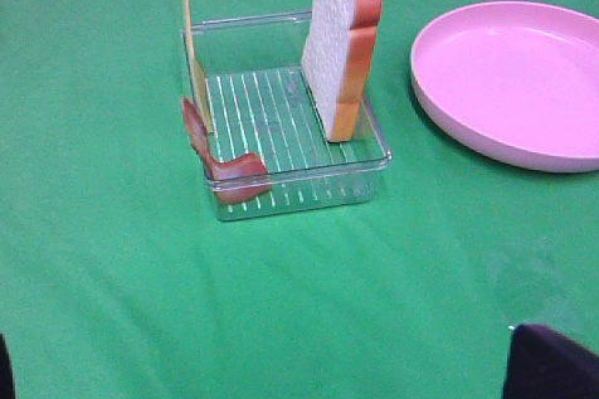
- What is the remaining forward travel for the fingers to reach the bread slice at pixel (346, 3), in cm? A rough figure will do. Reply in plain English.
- Depth-wise, along the approach, the bread slice at pixel (346, 3) lies in front of the fingers by 36cm.
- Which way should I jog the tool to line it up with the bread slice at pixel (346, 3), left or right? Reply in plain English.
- Aligning the TCP with the bread slice at pixel (346, 3) requires a shift to the right.
